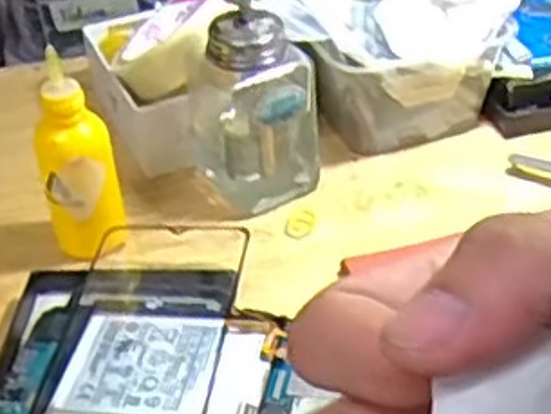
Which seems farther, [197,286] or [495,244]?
[197,286]

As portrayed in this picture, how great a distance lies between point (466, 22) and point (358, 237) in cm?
14.8

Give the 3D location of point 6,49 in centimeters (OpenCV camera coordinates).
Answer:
(-20.1, -11.8, 81.0)

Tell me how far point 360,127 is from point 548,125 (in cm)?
11.1

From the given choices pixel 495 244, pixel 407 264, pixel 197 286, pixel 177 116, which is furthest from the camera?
pixel 177 116

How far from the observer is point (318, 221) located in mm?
548

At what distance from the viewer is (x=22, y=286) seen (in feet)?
1.69

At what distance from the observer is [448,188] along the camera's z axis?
56.7 centimetres

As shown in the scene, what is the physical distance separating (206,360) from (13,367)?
0.08 metres

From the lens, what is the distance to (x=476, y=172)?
576 mm

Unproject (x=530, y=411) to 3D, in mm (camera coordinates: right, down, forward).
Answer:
(50, 40, 198)

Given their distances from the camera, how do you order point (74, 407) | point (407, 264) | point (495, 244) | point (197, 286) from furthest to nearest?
point (197, 286) > point (74, 407) > point (407, 264) > point (495, 244)

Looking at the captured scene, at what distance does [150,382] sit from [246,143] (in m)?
0.17

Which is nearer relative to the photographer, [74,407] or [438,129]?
[74,407]

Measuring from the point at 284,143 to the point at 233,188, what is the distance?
0.04 meters

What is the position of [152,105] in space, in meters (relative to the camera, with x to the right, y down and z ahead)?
(-0.066, -0.055, 0.576)

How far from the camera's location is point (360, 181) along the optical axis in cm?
58.4

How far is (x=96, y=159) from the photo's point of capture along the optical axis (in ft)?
1.66

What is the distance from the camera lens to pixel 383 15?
0.61 meters

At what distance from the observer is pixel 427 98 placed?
1.892 feet

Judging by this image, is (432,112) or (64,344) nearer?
(64,344)

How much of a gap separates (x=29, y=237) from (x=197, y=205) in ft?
0.29

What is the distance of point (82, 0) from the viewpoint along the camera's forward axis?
0.77 metres
